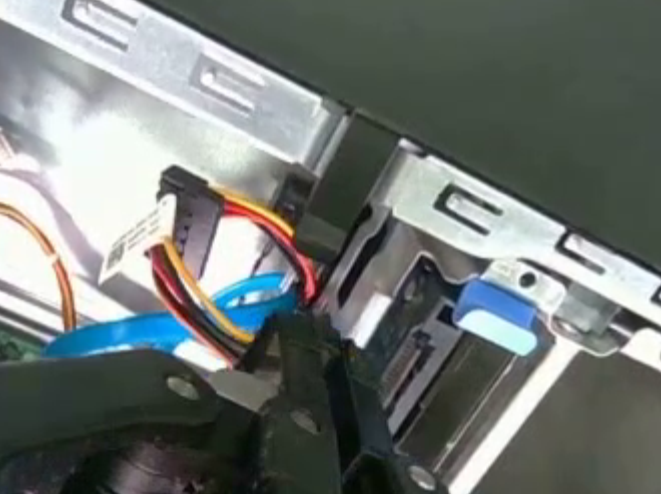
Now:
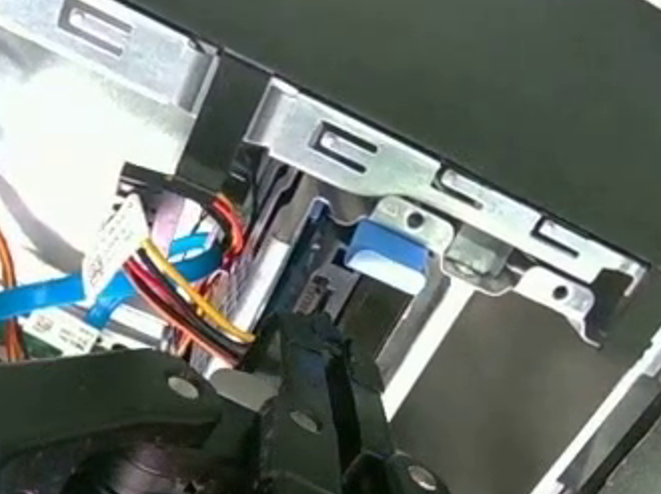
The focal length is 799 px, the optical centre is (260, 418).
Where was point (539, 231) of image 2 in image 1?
[660, 296]
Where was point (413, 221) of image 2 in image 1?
[525, 280]
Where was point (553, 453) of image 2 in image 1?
out of view
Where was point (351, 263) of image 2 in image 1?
[459, 321]
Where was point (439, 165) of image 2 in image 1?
[564, 229]
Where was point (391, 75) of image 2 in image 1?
[526, 140]
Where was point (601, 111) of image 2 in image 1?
out of view
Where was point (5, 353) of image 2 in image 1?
hidden
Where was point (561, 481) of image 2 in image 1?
out of view
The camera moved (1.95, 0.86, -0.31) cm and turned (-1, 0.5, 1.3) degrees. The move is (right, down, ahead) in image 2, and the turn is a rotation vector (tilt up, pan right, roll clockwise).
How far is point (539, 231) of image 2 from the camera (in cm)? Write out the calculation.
Match in image 1: (660, 296)
Lens distortion: small
Corrected for the turn = (660, 296) rotated by (1, -0.5, -1.3) degrees = (649, 273)
Shift in x = 649 - 539 = 110 px
Pixels from centre = 649 - 260 = 389 px
Depth = (focal length * move right - pixels from centre * move ahead) / shift = (799 * 1.95 - 389 * (-0.31)) / 110 = (1558.05 - (-120.59)) / 110 = 1678.64 / 110 = 15.3 cm
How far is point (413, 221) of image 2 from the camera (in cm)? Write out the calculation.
Match in image 1: (525, 280)
Lens distortion: small
Corrected for the turn = (525, 280) rotated by (1, -0.5, -1.3) degrees = (515, 260)
Shift in x = 515 - 413 = 102 px
Pixels from centre = 515 - 260 = 255 px
Depth = (focal length * move right - pixels from centre * move ahead) / shift = (799 * 1.95 - 255 * (-0.31)) / 102 = (1558.05 - (-79.05)) / 102 = 1637.1 / 102 = 16.1 cm
